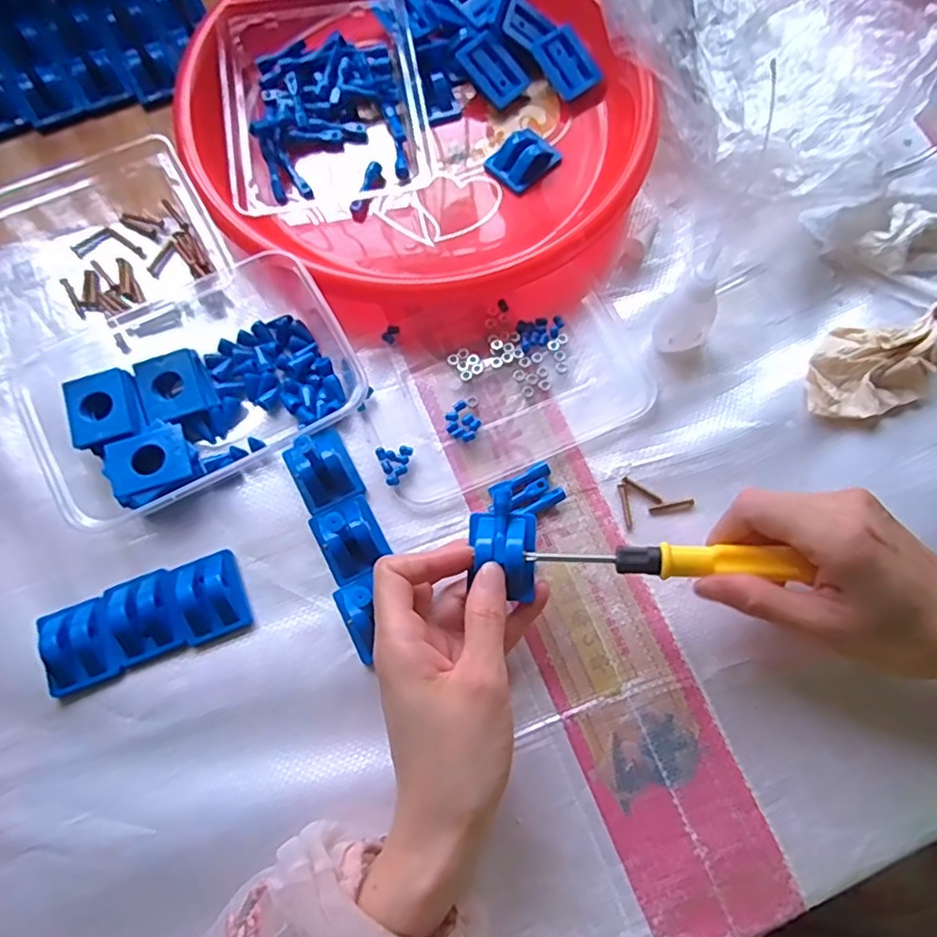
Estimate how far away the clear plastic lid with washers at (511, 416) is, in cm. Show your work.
Endpoints: (379, 445), (633, 333)
Physical span ≈ 16.7 cm
Span in pixels = sqrt((633 - 379)^2 + (445 - 333)^2) = 278 px
Focal length ≈ 630 px
Distance = focal length * physical span / span in pixels = 630 * 16.7 / 278 = 37.8 cm
